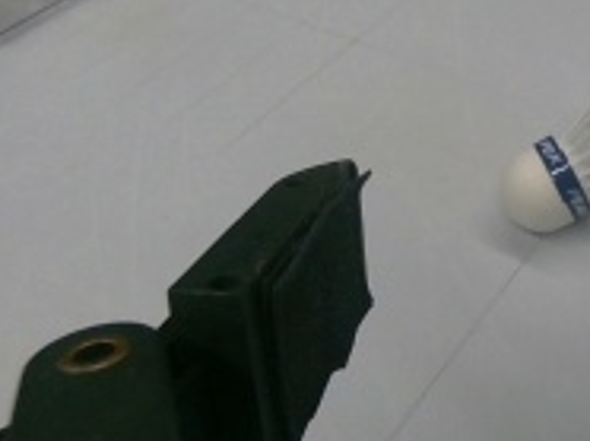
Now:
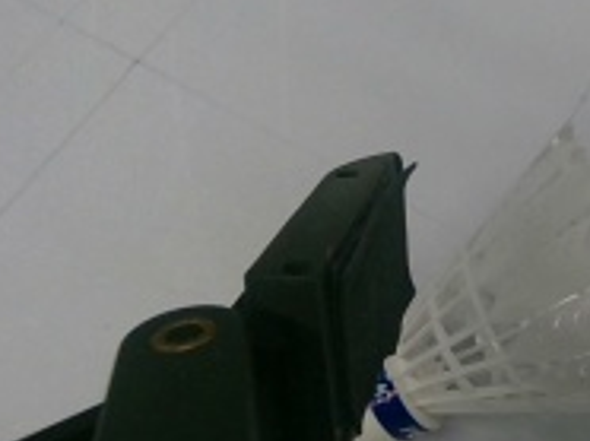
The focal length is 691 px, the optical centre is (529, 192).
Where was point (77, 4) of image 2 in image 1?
[312, 12]
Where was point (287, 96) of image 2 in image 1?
[460, 55]
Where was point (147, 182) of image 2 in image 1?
[362, 101]
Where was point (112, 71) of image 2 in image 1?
[336, 45]
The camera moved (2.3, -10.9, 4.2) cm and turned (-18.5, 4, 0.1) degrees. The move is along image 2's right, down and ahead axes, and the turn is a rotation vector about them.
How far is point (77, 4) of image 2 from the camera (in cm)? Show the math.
Same point in image 1: (312, 12)
Lens distortion: small
Corrected for the turn = (312, 12) rotated by (18.5, -4, -0.1) degrees = (217, -268)
Shift in y = -268 - 4 = -272 px
Pixels from centre = -268 - 192 = -460 px
Depth = (focal length · move down - pixels from centre · move ahead) / shift = (691 · (-10.9) - (-460) · 4.2) / (-272) = (-7531.9 - (-1932)) / (-272) = -5599.9 / (-272) = 20.6 cm
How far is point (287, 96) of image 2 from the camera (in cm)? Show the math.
Same point in image 1: (460, 55)
Lens distortion: small
Corrected for the turn = (460, 55) rotated by (18.5, -4, -0.1) degrees = (398, -205)
Shift in y = -205 - 96 = -301 px
Pixels from centre = -205 - 192 = -397 px
Depth = (focal length · move down - pixels from centre · move ahead) / shift = (691 · (-10.9) - (-397) · 4.2) / (-301) = (-7531.9 - (-1667.4)) / (-301) = -5864.5 / (-301) = 19.5 cm
